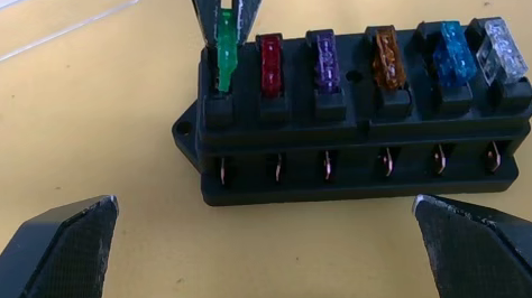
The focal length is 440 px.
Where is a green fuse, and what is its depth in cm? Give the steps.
Position in the image: (225, 58)
Edges: (227, 8), (227, 91)
Size in the image = 91 - 8 = 83 px
Actual size: about 2.2 cm
Distance from the camera = focal length * actual size / size in the image = 440 * 2.2 / 83 = 11.7 cm
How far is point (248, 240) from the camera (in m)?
0.134
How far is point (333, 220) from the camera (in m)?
0.135
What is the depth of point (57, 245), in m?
0.070
